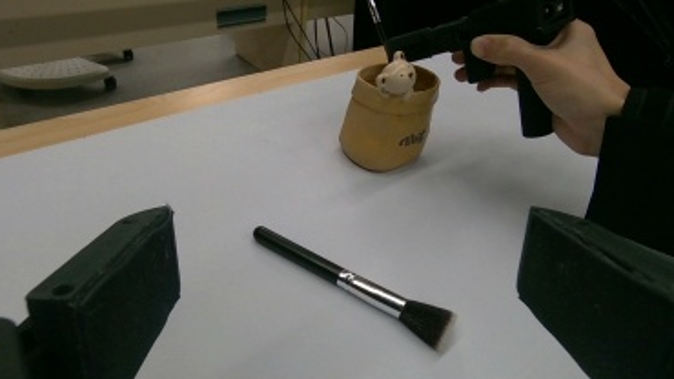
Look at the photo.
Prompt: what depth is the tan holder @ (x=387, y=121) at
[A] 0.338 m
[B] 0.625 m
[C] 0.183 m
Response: A

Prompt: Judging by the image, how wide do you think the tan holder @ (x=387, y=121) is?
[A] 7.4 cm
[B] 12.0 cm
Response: A

